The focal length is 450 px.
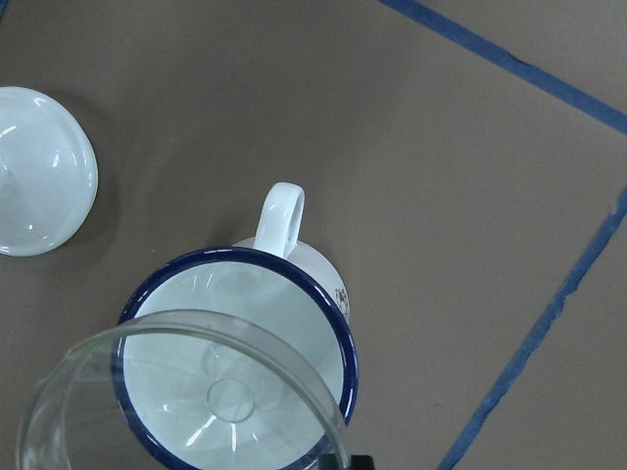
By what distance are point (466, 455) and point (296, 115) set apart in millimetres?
242

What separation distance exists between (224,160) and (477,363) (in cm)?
20.3

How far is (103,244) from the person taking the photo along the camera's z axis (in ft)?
0.98

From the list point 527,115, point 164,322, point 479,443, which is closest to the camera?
point 164,322

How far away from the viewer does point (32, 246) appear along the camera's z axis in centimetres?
28.6

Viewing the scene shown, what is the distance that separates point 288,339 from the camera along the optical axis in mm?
196

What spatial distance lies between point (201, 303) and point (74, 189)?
0.468 feet

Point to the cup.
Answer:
(246, 285)

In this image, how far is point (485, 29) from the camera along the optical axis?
25.8 cm

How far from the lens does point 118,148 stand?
11.45 inches

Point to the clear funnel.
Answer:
[232,397]

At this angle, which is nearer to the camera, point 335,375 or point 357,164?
point 335,375

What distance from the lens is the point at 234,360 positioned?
0.19 metres

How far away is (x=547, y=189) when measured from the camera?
26.6 centimetres

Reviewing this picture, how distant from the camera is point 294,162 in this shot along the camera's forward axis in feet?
0.92

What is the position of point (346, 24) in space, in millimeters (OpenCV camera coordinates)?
(19, -124, 266)

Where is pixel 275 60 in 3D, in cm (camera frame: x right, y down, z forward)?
(-2.3, -10.6, 27.3)

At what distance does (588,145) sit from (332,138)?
0.483ft

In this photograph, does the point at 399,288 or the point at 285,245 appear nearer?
the point at 285,245
